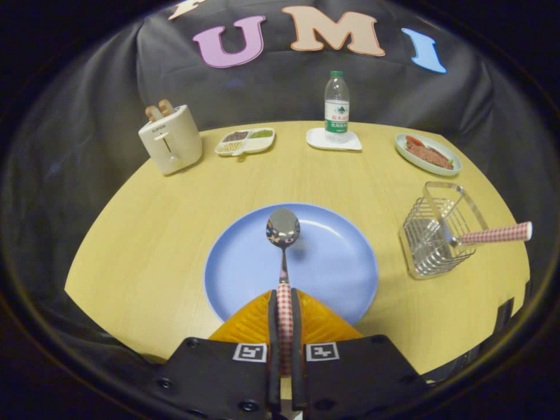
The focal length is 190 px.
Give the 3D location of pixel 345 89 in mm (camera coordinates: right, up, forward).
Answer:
(148, 329, 345)

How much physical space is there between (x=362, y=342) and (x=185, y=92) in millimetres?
942

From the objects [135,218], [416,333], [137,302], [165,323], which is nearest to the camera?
[416,333]

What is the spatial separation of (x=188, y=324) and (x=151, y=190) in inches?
15.26

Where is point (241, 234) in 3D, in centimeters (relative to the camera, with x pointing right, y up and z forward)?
(-5.4, -3.8, 26.1)

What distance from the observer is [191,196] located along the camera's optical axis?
0.366 metres

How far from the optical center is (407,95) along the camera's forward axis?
467 millimetres

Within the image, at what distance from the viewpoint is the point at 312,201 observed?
317 mm

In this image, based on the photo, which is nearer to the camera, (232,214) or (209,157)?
(232,214)

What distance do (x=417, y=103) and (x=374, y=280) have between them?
76.9 cm

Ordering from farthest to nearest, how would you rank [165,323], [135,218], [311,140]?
[311,140] → [135,218] → [165,323]

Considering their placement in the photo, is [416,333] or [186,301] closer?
[416,333]

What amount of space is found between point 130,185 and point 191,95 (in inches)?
19.37

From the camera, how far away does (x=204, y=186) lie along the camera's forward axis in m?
0.387

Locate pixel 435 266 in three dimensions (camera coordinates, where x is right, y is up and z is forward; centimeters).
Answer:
(19.2, -7.9, 16.8)

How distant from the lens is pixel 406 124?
566mm

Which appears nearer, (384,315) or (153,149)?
(384,315)

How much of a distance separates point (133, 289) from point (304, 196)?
356 mm

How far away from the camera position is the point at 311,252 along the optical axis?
0.779 feet

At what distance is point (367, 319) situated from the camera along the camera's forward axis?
165 millimetres

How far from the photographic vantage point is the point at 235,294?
0.202 m

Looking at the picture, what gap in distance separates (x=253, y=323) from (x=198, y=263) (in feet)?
0.624

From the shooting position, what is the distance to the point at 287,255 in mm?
239
